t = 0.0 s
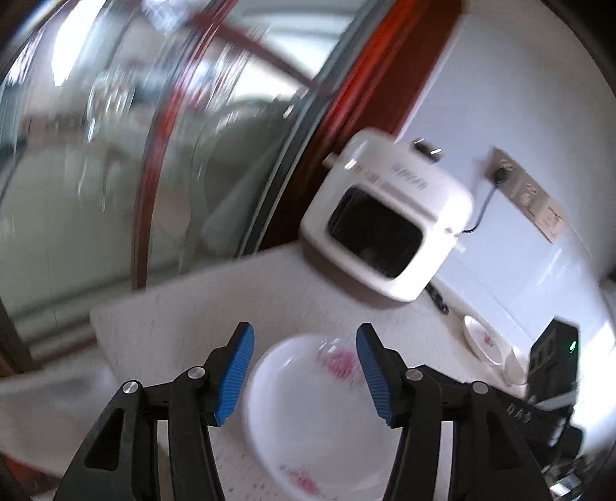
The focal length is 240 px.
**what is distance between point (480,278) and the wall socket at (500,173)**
Roughly 25.9 cm

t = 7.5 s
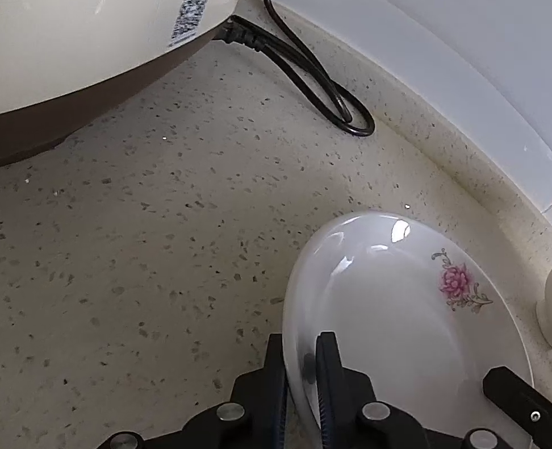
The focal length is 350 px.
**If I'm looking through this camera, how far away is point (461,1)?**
Roughly 22.0 cm

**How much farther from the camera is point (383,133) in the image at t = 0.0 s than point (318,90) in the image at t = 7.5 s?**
18.8 cm

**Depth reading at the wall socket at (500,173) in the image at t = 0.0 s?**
Roughly 37.6 cm

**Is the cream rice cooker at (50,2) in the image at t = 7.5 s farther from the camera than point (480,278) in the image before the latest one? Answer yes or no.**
No

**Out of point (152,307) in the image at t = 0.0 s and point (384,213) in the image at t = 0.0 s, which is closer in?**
Point (152,307) in the image at t = 0.0 s

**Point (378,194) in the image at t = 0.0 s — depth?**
Roughly 26.4 cm

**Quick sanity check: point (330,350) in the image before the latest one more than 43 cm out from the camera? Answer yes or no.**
No

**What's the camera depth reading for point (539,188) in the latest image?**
Roughly 28.7 cm

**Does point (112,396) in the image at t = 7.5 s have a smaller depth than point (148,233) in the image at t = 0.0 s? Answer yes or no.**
Yes

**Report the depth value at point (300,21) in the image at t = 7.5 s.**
Roughly 27.6 cm

